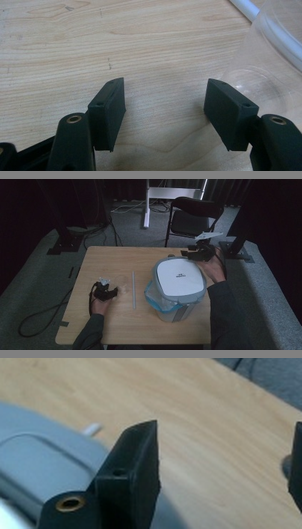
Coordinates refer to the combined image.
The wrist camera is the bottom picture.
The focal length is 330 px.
**Question:** How far is the surface at <121, 360> from where the picture was taken?
(1) 842 millimeters
(2) 530 millimeters
(3) 2120 millimeters
(4) 1336 millimeters
**Answer:** (2)

**Question:** Depth reading at the surface at <284, 486>?
(1) 202 millimeters
(2) 716 millimeters
(3) 380 millimeters
(4) 107 millimeters
**Answer:** (3)

**Question:** What's the depth to the surface at <221, 411>?
(1) 454 millimeters
(2) 900 millimeters
(3) 116 millimeters
(4) 229 millimeters
**Answer:** (1)

**Question:** What depth would a depth sensor at the camera report for the surface at <183, 363>?
(1) 517 millimeters
(2) 326 millimeters
(3) 205 millimeters
(4) 821 millimeters
**Answer:** (1)

**Question:** distance from camera to the surface at <107, 364>?
(1) 526 millimeters
(2) 1730 millimeters
(3) 3138 millimeters
(4) 954 millimeters
**Answer:** (1)

